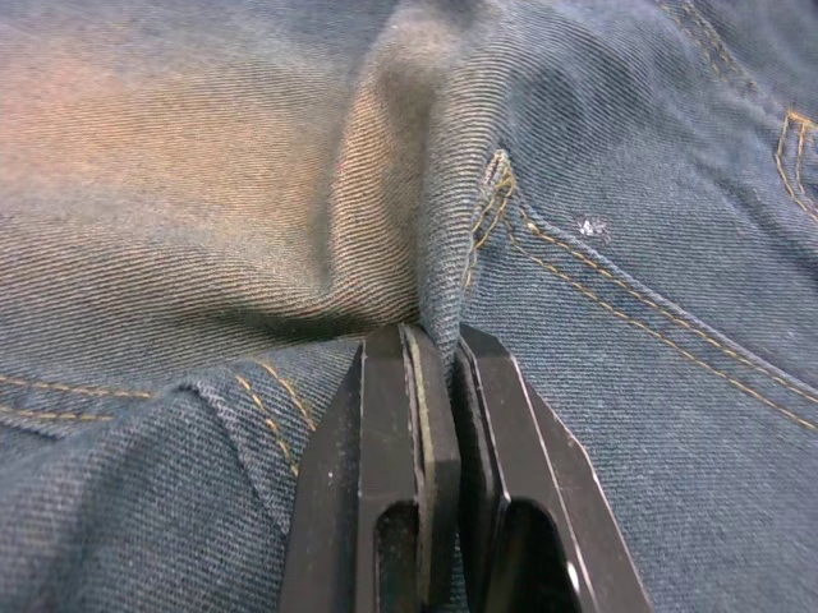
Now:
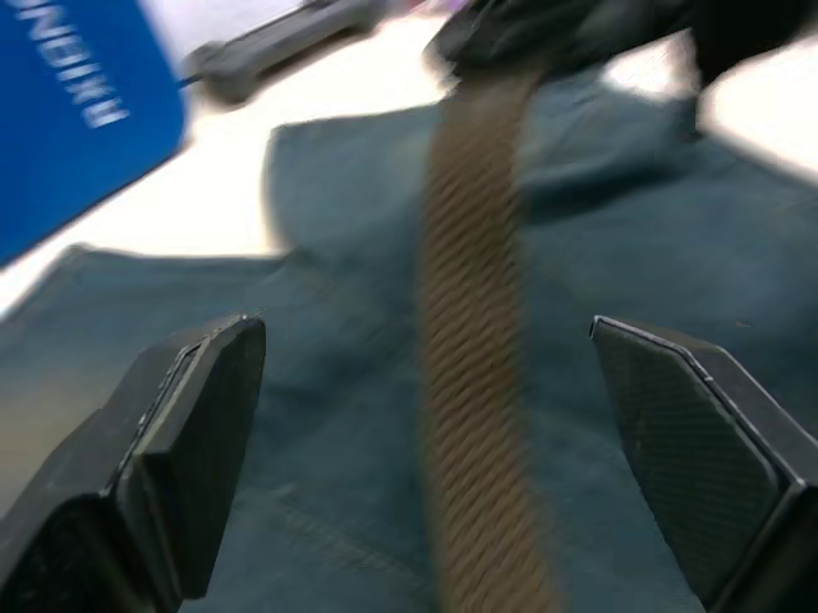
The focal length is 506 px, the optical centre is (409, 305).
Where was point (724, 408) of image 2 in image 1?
on the gripper
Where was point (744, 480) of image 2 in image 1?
on the gripper
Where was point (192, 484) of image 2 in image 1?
on the gripper
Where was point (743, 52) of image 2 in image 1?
out of view
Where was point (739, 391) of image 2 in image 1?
on the gripper
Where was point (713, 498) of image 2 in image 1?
on the gripper
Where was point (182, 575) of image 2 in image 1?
on the gripper
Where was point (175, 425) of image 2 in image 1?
on the gripper
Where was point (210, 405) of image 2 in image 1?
on the gripper
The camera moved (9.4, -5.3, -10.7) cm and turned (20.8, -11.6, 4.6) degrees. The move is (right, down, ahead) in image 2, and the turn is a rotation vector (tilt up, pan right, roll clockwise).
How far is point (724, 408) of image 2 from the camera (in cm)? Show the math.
Match in image 1: it moves with the camera, so can't triangulate
Depth ≈ 6.6 cm
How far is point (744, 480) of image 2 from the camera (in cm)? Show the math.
Match in image 1: it moves with the camera, so can't triangulate
Depth ≈ 6.1 cm
